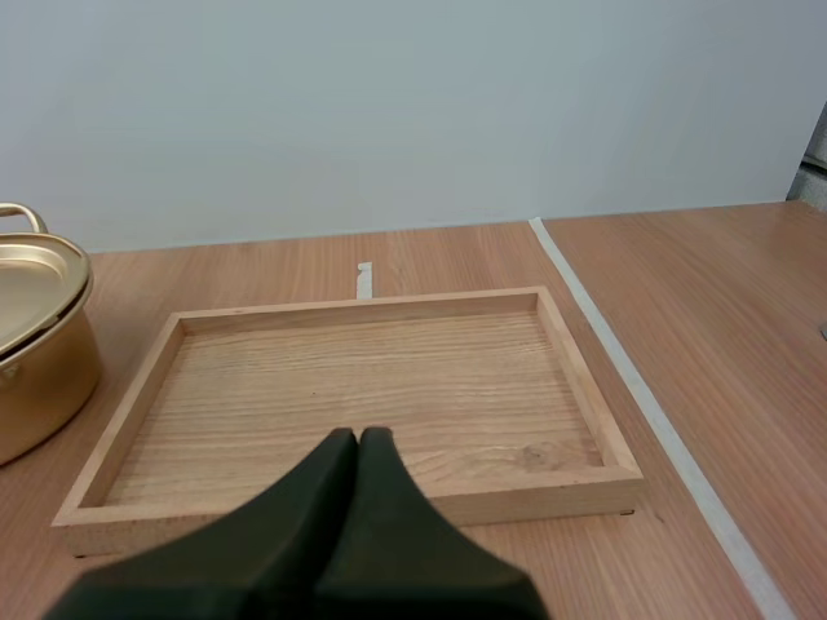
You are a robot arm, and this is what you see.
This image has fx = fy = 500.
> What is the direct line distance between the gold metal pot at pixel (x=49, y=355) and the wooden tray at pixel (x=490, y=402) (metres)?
0.239
